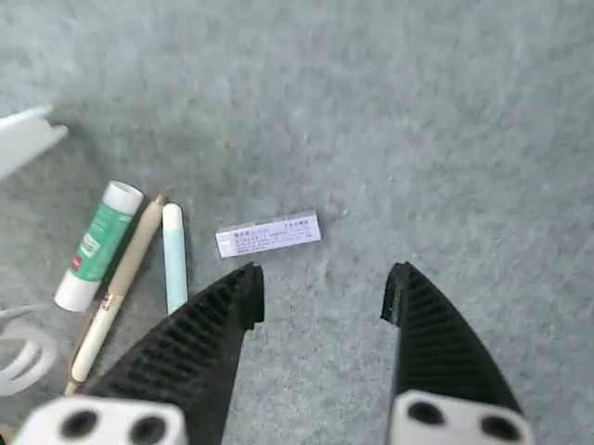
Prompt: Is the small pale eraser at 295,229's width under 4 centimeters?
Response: yep

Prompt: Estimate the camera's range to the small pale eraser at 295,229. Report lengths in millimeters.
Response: 252 millimeters

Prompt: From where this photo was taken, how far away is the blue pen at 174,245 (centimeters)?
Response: 24.8 centimeters

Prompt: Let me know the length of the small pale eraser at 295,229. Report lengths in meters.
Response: 0.061 meters

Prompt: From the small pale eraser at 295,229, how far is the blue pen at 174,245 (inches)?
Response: 2.8 inches

